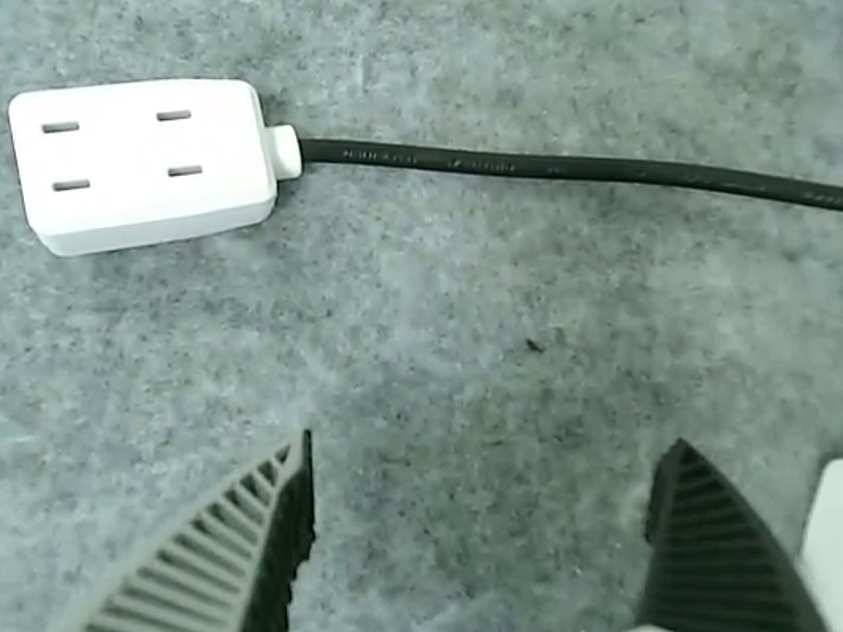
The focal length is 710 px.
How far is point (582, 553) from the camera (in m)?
0.158
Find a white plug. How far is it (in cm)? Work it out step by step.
Position in the image: (129, 165)
Opposite edges: (20, 177), (297, 139)
Size in pixels = sqrt((297 - 20)^2 + (177 - 139)^2) = 280 px
Actual size: about 5.6 cm
Depth = focal length * actual size / size in pixels = 710 * 5.6 / 280 = 14.2 cm
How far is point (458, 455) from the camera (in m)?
0.160
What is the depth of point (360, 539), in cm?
15.5
